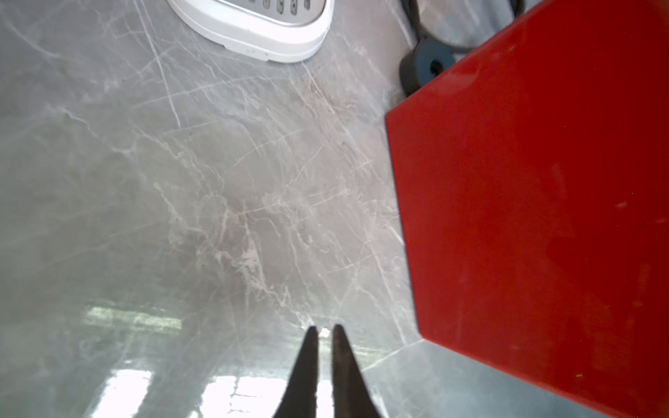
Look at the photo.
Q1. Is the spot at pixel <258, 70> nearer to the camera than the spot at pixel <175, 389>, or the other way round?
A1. The spot at pixel <175, 389>.

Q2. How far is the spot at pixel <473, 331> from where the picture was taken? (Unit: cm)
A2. Approx. 15.2 cm.

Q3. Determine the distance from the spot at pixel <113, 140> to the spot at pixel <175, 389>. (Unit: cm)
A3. Approx. 13.3 cm.

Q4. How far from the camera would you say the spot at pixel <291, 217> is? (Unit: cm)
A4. Approx. 16.3 cm.

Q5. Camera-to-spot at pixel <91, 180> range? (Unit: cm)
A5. Approx. 12.5 cm.

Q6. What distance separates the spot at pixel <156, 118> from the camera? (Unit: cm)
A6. Approx. 14.0 cm.

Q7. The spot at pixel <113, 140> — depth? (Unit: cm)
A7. Approx. 13.1 cm.

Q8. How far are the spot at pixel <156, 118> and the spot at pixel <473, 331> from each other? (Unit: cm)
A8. Approx. 23.4 cm.

